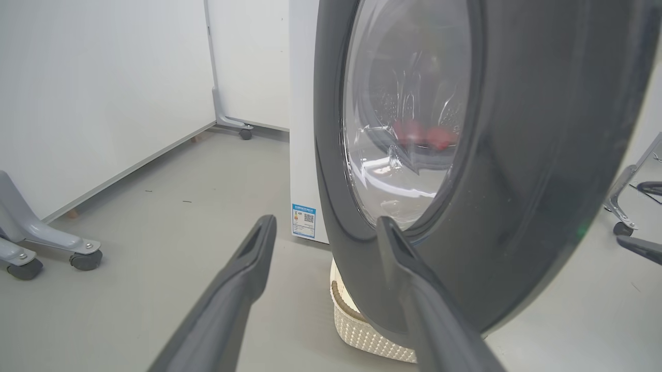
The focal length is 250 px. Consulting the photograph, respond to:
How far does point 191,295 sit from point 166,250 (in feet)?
0.587

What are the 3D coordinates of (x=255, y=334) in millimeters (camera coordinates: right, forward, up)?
(-150, 500, -270)

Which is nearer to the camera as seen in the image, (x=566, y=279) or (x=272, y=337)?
(x=272, y=337)

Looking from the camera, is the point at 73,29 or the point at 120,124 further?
the point at 120,124

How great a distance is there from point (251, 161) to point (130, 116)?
1.438 ft

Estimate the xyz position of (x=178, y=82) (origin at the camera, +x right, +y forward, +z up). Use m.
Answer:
(-0.593, 0.957, 0.459)

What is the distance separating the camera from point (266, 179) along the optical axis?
0.979m

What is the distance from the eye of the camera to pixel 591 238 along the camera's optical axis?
85.1 cm

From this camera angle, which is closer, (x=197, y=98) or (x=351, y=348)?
(x=351, y=348)

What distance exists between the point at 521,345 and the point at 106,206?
1.188 meters

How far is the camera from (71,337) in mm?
452

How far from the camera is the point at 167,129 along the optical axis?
0.957 meters

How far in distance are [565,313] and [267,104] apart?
1275mm

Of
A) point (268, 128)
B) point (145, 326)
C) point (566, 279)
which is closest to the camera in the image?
point (145, 326)

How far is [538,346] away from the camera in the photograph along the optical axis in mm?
526

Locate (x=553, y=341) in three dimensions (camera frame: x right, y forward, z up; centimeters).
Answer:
(50.0, 53.9, -31.8)

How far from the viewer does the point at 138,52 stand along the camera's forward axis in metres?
0.765

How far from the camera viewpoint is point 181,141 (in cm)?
105.9

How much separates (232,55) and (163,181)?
0.615m

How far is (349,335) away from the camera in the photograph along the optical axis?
17.69 inches

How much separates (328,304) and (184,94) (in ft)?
3.253

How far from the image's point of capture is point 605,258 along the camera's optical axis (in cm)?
77.7

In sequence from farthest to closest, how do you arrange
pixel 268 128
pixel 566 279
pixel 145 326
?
pixel 268 128 → pixel 566 279 → pixel 145 326
